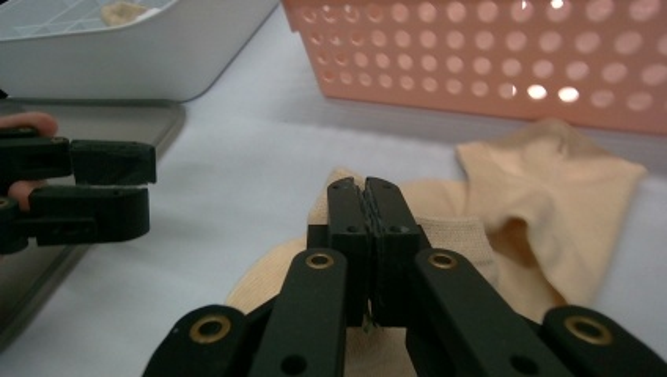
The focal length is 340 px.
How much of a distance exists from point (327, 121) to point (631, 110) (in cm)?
17.5

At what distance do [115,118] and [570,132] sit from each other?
1.193ft

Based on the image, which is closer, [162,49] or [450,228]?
[450,228]

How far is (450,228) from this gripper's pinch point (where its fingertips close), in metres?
0.05

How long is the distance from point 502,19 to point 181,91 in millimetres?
262

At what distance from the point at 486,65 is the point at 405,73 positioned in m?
0.05

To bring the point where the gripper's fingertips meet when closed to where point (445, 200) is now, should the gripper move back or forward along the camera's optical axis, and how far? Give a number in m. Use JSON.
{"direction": "forward", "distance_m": 0.068}

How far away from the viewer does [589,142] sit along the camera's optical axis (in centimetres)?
18.5

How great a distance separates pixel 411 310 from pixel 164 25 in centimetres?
28.9

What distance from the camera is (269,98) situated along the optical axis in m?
0.29

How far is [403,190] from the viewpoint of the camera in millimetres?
187

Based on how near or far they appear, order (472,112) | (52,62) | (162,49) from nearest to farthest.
(472,112), (162,49), (52,62)

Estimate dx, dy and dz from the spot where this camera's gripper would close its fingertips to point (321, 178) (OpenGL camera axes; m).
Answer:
(-0.016, 0.013, -0.106)

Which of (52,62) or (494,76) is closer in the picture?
(494,76)

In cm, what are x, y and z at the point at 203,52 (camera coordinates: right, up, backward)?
(-11.6, 12.2, -30.6)

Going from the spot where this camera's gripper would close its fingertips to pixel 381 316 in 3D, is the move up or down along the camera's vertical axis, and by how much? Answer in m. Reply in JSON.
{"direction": "down", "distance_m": 0.024}

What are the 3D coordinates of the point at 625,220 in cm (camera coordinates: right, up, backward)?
(13.4, -1.5, -15.6)

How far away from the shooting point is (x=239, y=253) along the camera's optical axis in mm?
195

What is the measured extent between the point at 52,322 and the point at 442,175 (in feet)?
0.79

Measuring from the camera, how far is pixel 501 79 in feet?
0.63

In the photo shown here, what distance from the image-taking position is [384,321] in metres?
0.08

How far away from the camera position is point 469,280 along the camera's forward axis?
0.07 metres

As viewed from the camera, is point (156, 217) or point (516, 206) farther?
point (156, 217)

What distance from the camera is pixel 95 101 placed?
35.0cm

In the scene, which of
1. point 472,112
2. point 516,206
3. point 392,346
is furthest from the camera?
point 472,112

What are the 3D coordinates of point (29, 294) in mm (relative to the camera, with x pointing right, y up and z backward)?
(-183, -64, -205)

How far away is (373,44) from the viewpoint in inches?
8.28
